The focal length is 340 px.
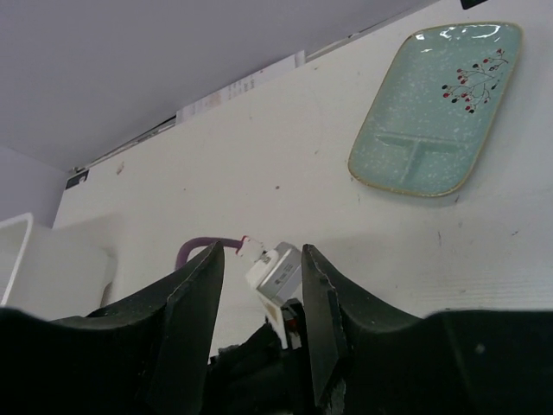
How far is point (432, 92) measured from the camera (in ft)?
1.287

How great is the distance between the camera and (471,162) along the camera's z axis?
1.066 feet

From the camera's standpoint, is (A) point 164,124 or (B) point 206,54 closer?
(B) point 206,54

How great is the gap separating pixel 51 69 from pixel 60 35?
9.7 centimetres

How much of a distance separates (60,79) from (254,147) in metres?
0.439

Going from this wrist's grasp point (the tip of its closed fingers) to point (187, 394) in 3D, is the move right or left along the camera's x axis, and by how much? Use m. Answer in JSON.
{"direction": "left", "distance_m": 0.017}

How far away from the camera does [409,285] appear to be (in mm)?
340

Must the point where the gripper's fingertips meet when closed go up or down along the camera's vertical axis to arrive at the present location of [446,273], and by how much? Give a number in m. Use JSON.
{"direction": "down", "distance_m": 0.042}

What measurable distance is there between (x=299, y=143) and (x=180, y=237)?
0.255 meters

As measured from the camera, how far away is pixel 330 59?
52.5cm

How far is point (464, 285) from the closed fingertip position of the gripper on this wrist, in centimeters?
25.0

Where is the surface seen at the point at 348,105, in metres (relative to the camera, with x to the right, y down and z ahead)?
(0.100, -0.149, 0.470)

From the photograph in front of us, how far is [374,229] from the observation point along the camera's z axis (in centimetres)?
38.3

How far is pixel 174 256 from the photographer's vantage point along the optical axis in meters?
0.563

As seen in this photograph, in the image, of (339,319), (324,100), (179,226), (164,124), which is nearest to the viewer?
(339,319)

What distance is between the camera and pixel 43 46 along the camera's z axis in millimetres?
595

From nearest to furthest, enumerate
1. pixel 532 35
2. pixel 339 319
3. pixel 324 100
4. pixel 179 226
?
1. pixel 339 319
2. pixel 532 35
3. pixel 324 100
4. pixel 179 226

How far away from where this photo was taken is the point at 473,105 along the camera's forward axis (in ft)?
1.173

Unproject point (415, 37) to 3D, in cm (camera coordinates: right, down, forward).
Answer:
(17.5, -22.1, 42.3)

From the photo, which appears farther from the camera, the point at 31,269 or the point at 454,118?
the point at 31,269

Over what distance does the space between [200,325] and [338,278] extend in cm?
4.4

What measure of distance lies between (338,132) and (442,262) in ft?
0.726

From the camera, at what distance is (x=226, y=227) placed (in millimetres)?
517

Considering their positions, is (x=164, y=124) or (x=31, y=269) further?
(x=164, y=124)

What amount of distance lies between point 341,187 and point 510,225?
184mm

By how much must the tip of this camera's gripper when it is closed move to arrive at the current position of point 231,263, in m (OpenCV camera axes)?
(-0.059, 0.056, 0.336)

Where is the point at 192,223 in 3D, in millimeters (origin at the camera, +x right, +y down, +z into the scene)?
(-142, 18, 568)
